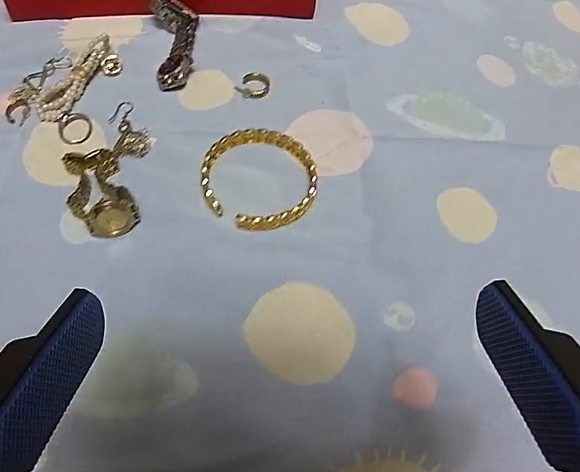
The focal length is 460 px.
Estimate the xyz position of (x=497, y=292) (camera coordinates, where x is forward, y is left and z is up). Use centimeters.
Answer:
(10.4, -5.1, -1.5)

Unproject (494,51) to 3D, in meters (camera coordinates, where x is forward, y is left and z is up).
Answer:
(0.285, -0.148, 0.126)

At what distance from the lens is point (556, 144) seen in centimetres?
25.1

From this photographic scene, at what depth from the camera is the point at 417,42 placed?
28.4 cm

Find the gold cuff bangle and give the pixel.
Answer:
(259,178)

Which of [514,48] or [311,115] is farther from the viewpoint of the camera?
[514,48]

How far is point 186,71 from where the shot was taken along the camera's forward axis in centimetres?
25.3

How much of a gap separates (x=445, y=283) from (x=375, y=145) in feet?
0.277

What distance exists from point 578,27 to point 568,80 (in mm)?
84

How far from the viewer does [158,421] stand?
177mm

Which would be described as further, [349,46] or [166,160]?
[349,46]

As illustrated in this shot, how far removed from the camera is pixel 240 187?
22.9 centimetres

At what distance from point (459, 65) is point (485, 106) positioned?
0.124 ft

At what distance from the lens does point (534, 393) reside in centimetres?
8.2

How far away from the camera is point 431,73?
0.271 meters

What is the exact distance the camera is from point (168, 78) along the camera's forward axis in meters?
0.252

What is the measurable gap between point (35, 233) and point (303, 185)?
142mm

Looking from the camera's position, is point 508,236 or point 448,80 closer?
point 508,236
